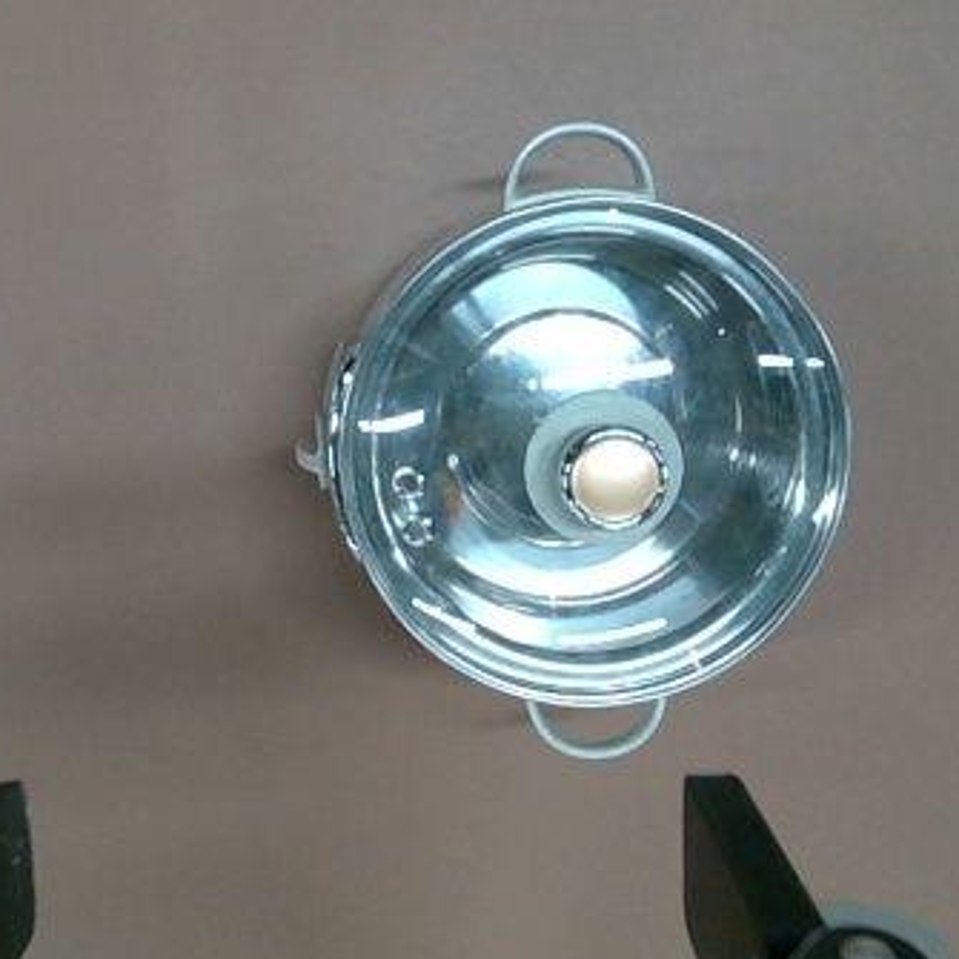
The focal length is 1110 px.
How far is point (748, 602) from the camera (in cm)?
54.5
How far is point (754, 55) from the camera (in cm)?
62.9
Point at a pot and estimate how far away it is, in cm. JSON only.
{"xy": [579, 453], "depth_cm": 47.2}
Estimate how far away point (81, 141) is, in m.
0.63
